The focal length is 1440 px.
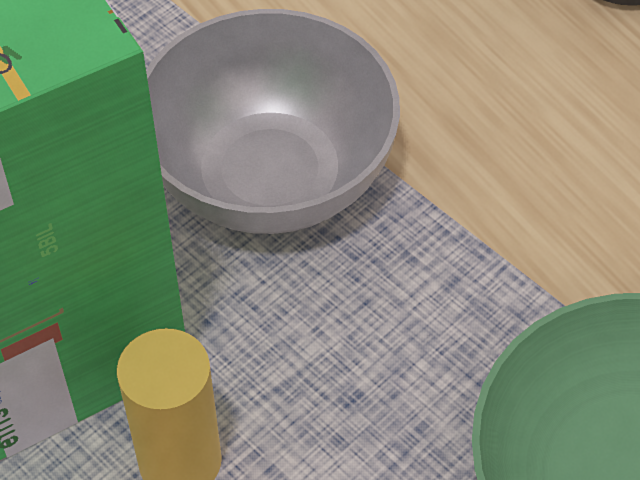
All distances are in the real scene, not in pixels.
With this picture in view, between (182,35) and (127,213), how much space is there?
0.174 m

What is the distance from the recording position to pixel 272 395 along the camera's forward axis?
61.8 centimetres

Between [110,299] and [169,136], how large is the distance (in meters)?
0.140

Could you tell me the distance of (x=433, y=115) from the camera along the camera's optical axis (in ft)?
2.331

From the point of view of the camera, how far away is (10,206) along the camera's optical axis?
48.3 cm

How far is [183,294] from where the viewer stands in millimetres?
648

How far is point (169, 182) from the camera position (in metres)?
0.624

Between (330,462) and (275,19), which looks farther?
(275,19)

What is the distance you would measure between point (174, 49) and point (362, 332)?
159mm

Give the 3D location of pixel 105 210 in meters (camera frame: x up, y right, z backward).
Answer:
(0.010, -0.076, -0.513)

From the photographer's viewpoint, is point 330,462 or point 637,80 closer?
point 330,462

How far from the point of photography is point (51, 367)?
1.865 feet

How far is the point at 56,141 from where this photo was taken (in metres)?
0.472

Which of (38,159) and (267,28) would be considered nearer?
(38,159)

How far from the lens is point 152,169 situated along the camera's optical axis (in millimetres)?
510

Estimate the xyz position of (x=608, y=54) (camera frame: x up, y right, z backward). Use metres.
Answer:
(0.094, 0.147, -0.734)

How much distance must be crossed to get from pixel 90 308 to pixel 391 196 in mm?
182
